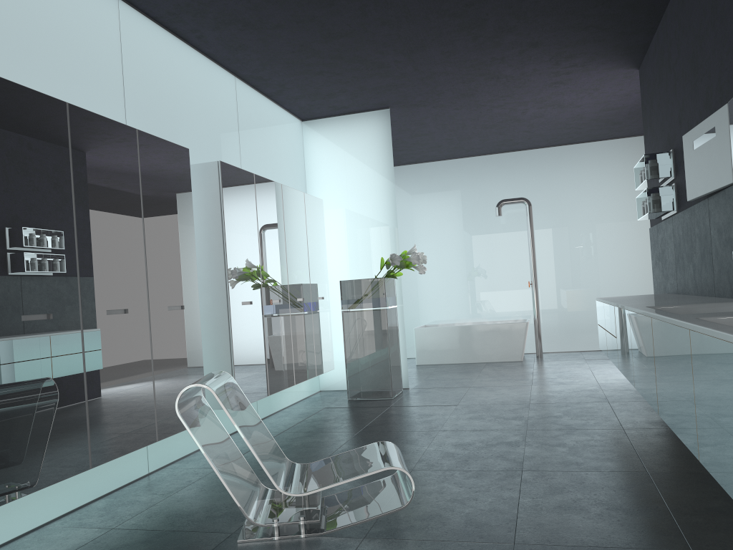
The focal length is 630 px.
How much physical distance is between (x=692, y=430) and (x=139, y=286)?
347 cm

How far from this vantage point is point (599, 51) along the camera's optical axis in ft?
22.9

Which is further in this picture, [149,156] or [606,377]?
[606,377]

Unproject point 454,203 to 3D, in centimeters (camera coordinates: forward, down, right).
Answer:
(1213, -163, 169)

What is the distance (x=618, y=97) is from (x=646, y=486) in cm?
650

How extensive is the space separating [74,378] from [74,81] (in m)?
2.15

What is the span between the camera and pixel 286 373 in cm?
675

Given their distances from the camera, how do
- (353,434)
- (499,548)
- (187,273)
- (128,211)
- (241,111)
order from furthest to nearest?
(241,111) > (353,434) > (187,273) > (128,211) > (499,548)

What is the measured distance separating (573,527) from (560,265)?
883 cm

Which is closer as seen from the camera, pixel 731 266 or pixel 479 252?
pixel 731 266

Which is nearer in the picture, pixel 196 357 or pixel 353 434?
pixel 196 357

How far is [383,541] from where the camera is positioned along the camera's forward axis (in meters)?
3.30

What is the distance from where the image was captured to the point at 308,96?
7.84 m

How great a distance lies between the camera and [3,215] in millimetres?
3317

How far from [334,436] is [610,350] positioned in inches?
105

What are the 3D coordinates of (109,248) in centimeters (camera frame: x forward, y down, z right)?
(411, -26, -167)

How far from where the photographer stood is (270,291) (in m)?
6.50

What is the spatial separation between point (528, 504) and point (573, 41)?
16.4 feet

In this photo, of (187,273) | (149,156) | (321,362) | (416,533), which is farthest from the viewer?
(321,362)

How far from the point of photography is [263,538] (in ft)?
11.2

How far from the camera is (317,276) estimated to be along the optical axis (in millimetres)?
7881

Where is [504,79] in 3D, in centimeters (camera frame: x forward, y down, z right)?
(772, -254, 168)

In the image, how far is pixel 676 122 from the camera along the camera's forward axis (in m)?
5.89
